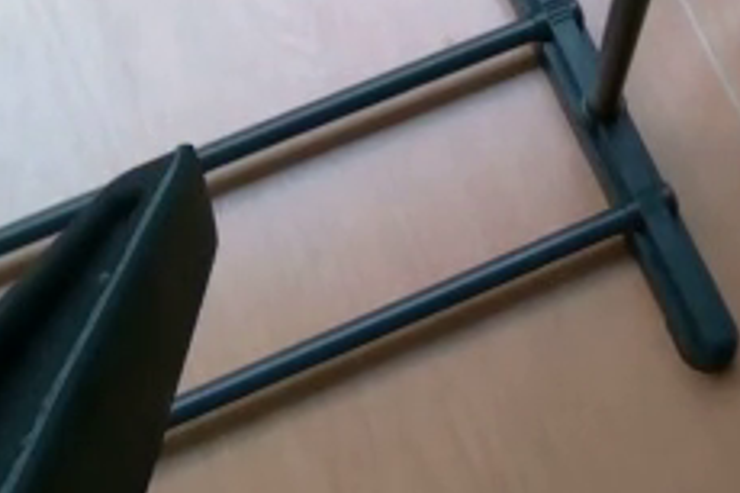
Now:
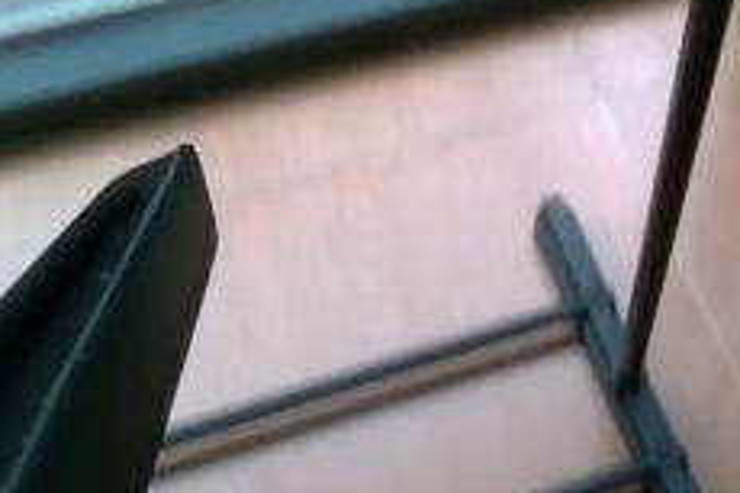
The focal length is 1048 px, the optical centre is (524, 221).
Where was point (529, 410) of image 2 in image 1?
[484, 154]
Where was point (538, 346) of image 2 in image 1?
[491, 74]
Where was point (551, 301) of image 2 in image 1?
[503, 16]
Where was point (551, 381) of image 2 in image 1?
[509, 116]
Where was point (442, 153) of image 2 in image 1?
out of view
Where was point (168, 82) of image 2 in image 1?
out of view
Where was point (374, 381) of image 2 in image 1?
[292, 129]
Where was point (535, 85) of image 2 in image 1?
out of view
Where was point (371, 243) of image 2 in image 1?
out of view
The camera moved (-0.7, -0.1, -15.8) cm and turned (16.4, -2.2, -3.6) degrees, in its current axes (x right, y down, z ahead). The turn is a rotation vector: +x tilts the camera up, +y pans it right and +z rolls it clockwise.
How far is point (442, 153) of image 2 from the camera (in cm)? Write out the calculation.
Same point in image 1: out of view, so can't triangulate
Depth: about 96.1 cm
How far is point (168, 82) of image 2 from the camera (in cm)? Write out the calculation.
Same point in image 1: out of view, so can't triangulate
Depth: about 96.9 cm
